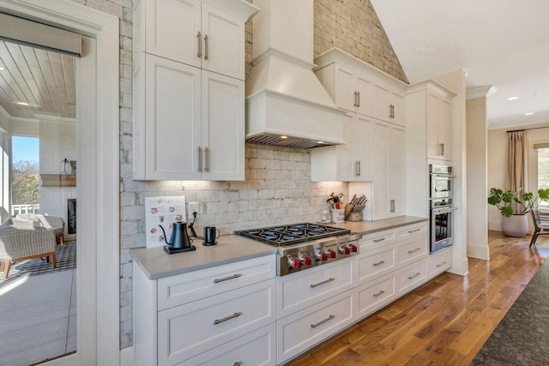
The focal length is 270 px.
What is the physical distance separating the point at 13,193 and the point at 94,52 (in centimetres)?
108

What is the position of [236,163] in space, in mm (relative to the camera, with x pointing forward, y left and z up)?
(2113, 303, 157)

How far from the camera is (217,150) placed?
201cm

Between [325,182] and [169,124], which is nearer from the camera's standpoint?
[169,124]

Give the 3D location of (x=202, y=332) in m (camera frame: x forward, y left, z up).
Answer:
(1.57, 0.43, -0.88)

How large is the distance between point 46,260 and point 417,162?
4.06 meters

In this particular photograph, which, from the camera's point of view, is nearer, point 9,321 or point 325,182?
point 9,321

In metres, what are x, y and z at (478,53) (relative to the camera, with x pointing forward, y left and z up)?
(3.70, -2.83, 1.80)

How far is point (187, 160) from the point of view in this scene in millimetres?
1875

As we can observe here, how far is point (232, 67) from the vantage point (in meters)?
2.08

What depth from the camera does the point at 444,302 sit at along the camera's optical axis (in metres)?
3.09

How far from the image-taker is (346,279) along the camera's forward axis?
92.8 inches

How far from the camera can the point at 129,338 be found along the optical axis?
1929 millimetres

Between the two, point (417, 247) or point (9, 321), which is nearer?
point (9, 321)

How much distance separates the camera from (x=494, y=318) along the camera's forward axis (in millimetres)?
2719

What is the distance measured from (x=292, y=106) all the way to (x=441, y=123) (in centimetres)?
277

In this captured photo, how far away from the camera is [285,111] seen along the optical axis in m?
2.21

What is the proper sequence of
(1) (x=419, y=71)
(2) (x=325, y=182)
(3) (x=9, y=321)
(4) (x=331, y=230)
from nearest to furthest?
(3) (x=9, y=321) → (4) (x=331, y=230) → (2) (x=325, y=182) → (1) (x=419, y=71)

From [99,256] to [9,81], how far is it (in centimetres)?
125

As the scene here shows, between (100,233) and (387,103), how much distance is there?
3.38 meters

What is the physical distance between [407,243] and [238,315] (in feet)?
7.44

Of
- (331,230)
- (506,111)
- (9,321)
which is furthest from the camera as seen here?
(506,111)

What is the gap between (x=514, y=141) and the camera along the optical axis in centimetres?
705
